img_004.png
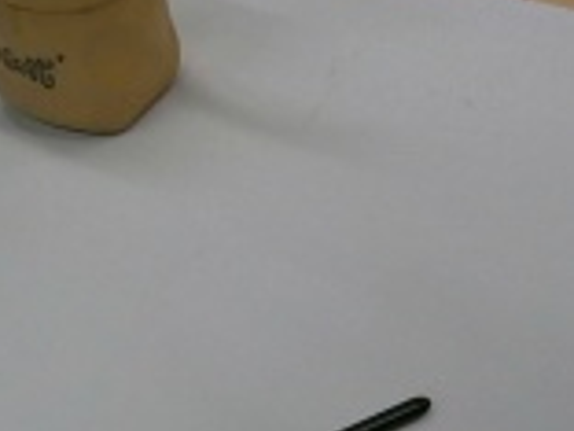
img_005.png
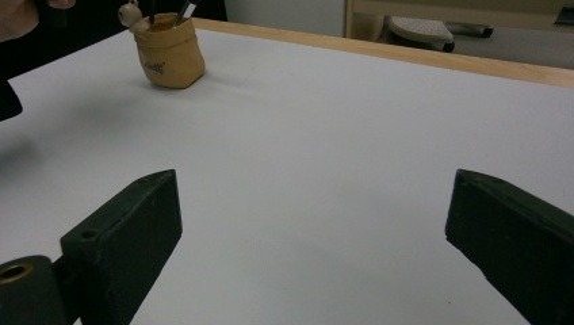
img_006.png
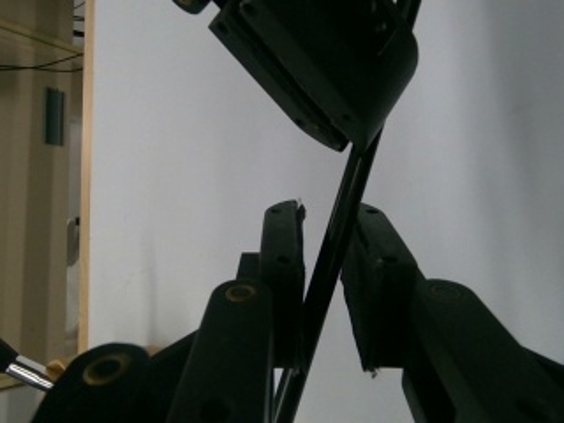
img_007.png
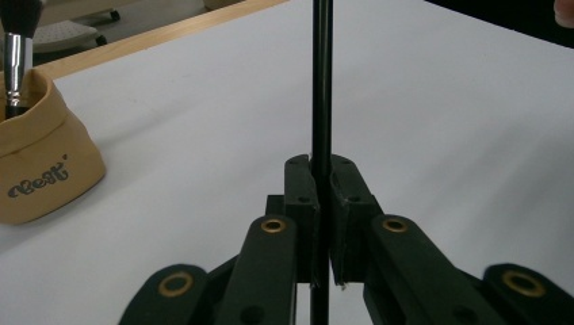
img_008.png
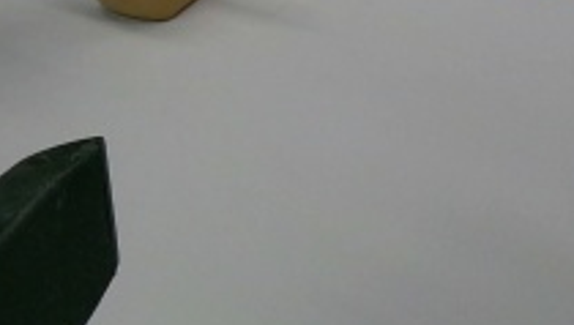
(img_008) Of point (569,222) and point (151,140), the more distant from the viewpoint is point (151,140).
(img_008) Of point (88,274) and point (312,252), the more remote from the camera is point (312,252).
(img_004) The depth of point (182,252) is 0.284 m.
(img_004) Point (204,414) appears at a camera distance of 0.234 m.
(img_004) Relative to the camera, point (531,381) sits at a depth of 0.239 m.
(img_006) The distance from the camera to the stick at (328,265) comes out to 0.080 m.
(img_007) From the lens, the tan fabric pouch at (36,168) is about 0.188 m away.
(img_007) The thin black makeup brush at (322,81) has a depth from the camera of 0.079 m.
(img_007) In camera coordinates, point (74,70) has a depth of 0.380 m.
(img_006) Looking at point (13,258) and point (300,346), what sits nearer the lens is point (300,346).
